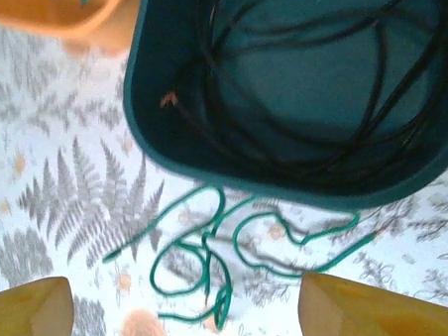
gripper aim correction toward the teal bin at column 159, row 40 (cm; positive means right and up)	-1.3, 3.2
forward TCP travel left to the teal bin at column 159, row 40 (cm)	16.9
